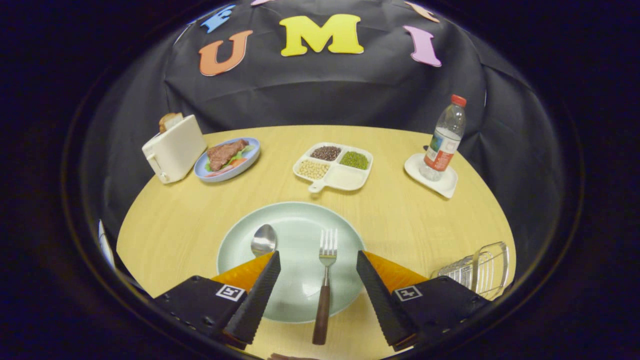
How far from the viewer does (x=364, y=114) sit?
0.664 metres

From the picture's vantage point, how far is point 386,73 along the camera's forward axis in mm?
497

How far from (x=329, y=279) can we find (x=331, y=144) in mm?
376

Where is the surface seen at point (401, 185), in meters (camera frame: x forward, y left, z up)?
(0.323, -0.167, -0.002)

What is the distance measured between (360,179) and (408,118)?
23.66 inches

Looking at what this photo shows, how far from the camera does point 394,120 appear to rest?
674 mm

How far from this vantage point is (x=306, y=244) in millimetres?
220

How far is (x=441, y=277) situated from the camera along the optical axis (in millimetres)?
64

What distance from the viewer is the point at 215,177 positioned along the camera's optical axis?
30.5 cm

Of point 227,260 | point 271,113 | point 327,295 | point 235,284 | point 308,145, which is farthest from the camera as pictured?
point 271,113

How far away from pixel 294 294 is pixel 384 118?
80.3 cm

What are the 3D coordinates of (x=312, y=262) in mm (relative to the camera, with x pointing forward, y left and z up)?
(198, 17, -123)

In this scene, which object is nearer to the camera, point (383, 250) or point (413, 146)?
point (383, 250)

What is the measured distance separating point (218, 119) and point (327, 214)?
2.697 feet

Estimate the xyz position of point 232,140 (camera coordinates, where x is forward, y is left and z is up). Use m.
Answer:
(0.433, 0.290, 0.158)

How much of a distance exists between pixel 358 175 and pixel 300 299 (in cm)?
28.6

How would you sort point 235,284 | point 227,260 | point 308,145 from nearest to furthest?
point 235,284
point 227,260
point 308,145

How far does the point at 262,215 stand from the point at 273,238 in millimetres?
48

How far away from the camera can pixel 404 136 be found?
0.530 meters

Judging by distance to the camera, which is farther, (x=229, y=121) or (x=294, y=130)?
(x=229, y=121)

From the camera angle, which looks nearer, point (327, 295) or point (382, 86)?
point (327, 295)

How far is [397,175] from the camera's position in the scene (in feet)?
1.141

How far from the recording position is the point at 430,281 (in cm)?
6.4
